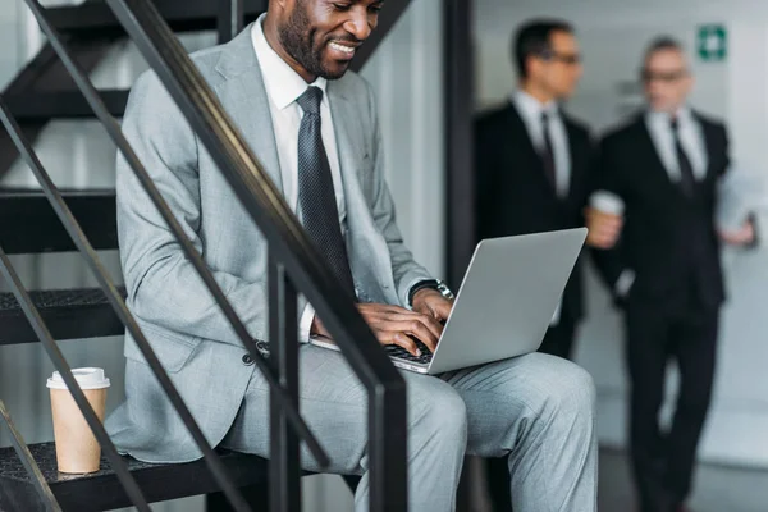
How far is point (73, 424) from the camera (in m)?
2.301
